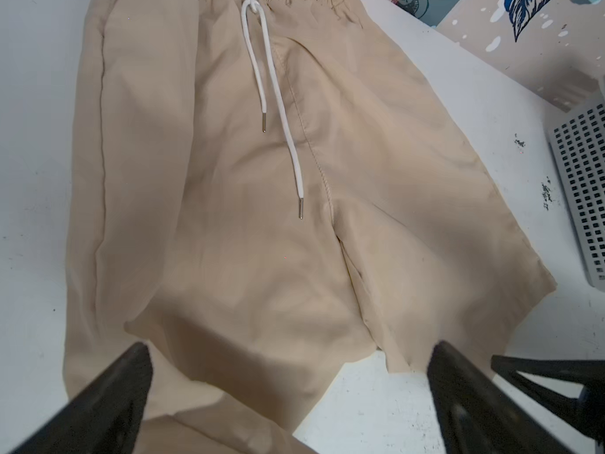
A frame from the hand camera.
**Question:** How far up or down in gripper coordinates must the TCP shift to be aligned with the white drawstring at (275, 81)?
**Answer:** 37 mm up

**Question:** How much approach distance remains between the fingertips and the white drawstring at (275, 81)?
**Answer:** about 294 mm

